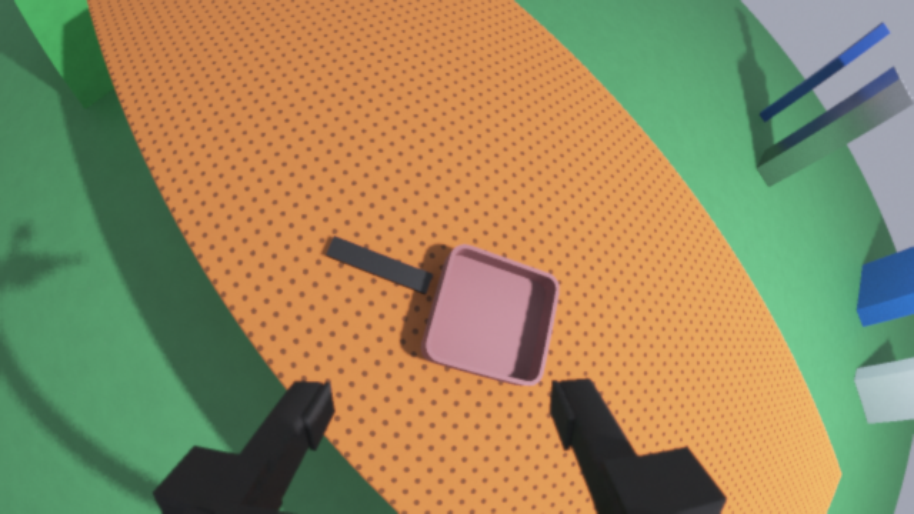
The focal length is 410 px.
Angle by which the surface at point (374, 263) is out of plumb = 89 deg
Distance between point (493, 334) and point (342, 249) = 19.3 cm
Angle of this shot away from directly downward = 23 deg
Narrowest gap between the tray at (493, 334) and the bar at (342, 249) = 1.0 cm
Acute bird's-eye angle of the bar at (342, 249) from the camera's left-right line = 17 deg
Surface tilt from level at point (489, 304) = 0 deg
